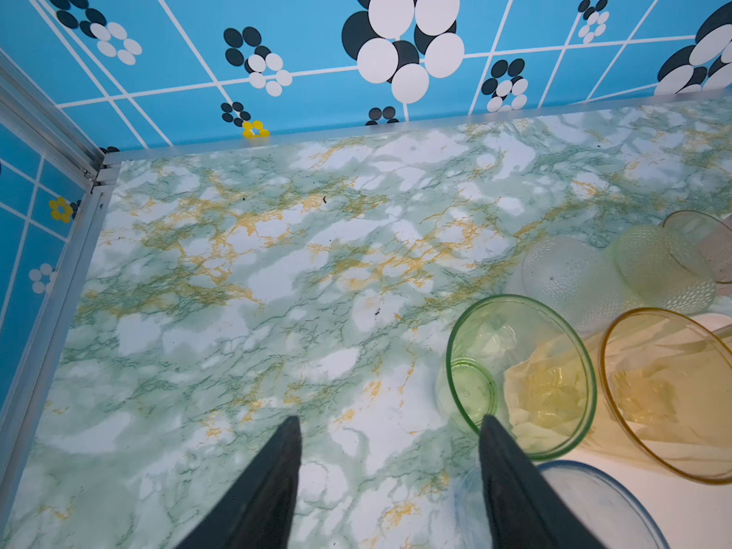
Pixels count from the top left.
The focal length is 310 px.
The spot at pixel (174, 432) appears at a camera distance of 29.8 centimetres.
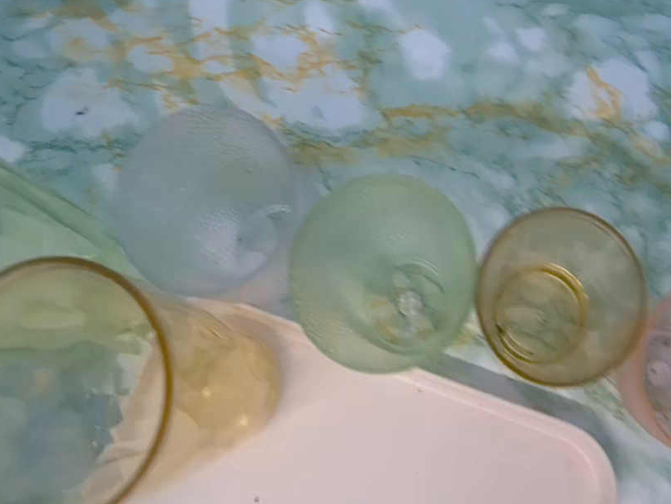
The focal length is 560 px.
The spot at pixel (612, 165) appears at a camera distance of 31.1 centimetres.
